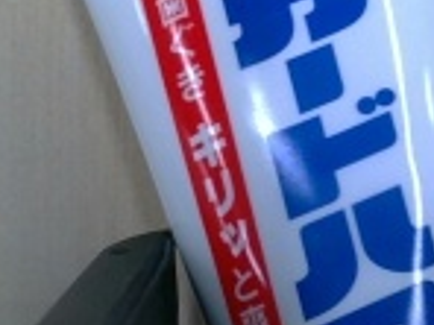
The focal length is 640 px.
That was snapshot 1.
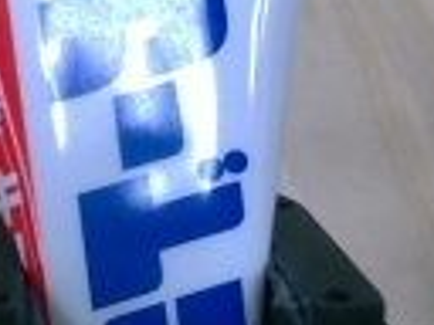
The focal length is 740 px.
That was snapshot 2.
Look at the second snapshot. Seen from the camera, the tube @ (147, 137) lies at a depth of 8 cm.
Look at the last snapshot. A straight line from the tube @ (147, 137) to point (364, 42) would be 17 cm long.
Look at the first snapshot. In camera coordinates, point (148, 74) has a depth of 9 cm.
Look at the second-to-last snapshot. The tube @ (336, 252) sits 8 cm from the camera.
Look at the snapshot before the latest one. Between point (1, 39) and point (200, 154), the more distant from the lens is point (1, 39).
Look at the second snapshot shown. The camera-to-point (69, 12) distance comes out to 7 cm.
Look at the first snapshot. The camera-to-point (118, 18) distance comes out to 9 cm.
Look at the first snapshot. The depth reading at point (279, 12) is 9 cm.
